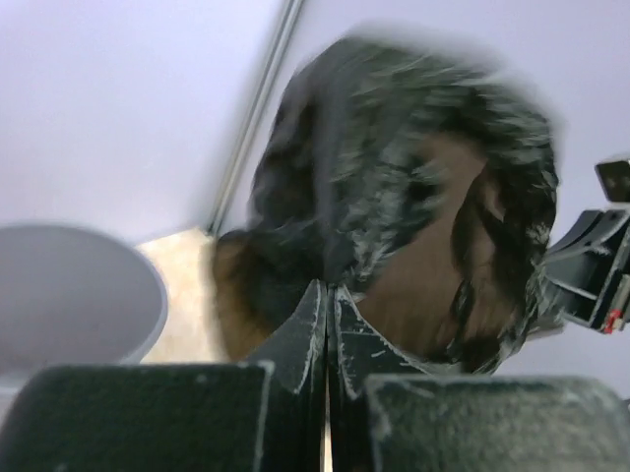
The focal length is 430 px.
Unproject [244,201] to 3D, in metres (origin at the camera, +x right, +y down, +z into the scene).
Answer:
(-0.180, -0.090, 1.105)

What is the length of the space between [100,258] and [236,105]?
1.660 ft

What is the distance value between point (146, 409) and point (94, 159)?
826mm

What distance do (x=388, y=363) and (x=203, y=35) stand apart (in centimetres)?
81.0

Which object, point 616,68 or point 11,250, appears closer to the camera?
point 11,250

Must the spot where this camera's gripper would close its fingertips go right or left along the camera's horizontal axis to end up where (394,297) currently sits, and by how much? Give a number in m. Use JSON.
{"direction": "right", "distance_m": 0.029}

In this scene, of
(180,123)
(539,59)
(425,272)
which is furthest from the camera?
(180,123)

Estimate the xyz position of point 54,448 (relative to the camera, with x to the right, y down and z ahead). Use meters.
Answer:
(-0.019, 0.016, 0.031)

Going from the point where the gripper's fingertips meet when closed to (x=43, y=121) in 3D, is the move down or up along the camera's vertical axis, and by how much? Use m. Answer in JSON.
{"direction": "up", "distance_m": 0.191}

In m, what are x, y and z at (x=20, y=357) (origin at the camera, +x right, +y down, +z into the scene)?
(-0.413, 0.171, 0.603)

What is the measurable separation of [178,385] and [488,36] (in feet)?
2.62

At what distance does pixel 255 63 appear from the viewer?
0.91 m

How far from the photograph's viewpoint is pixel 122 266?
1.863ft

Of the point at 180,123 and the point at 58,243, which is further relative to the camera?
the point at 180,123

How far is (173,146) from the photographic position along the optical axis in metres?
0.88

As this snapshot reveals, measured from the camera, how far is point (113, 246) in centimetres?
56.1

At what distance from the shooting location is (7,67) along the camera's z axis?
56.3 centimetres

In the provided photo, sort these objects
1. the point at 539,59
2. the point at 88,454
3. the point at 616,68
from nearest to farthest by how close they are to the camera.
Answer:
the point at 88,454 → the point at 616,68 → the point at 539,59

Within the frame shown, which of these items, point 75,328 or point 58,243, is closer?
point 58,243

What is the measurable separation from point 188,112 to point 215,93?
69mm

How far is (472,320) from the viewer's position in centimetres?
19.4

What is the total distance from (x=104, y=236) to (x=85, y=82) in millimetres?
266

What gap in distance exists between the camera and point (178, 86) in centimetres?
79.2

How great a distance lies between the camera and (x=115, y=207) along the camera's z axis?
2.829 feet

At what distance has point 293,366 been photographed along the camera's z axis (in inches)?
3.14

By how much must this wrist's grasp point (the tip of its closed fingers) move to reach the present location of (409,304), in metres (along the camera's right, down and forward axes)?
(0.037, 0.010, 0.035)

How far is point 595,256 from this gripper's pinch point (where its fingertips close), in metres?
0.28
